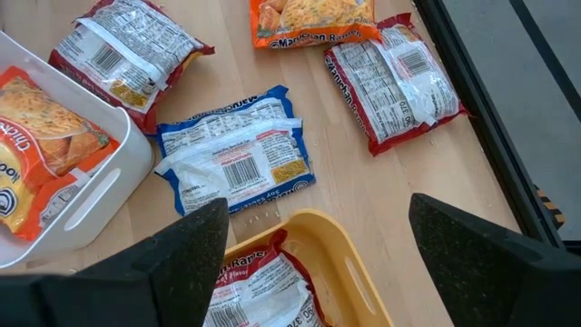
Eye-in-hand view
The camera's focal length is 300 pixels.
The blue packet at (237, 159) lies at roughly 27 cm from the camera.
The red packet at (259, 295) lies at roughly 23 cm from the camera.
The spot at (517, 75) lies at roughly 138 cm from the camera.
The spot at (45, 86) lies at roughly 28 cm from the camera.
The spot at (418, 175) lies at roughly 32 cm from the camera.
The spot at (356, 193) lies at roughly 31 cm from the camera.
